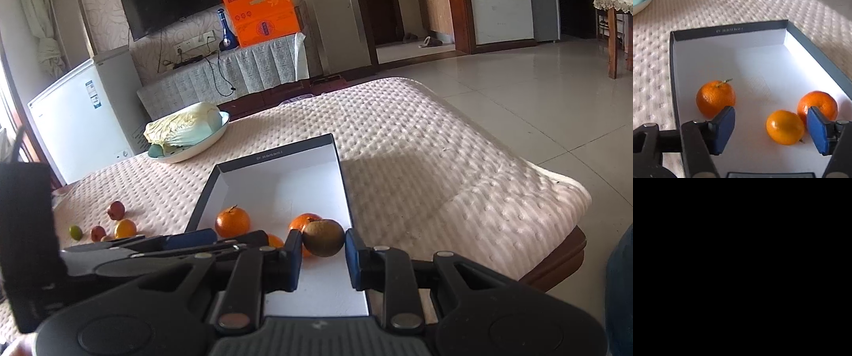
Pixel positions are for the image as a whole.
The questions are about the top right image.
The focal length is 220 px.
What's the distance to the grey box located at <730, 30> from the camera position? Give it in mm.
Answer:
about 302 millimeters
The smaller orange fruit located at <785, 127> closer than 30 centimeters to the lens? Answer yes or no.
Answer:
yes
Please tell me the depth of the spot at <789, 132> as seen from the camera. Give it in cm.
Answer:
about 19.1 centimeters
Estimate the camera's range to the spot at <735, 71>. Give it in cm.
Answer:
about 28.4 centimeters
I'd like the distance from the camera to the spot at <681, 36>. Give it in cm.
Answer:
about 28.4 centimeters
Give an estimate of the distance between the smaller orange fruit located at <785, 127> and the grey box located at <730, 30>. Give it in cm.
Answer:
about 16.6 centimeters
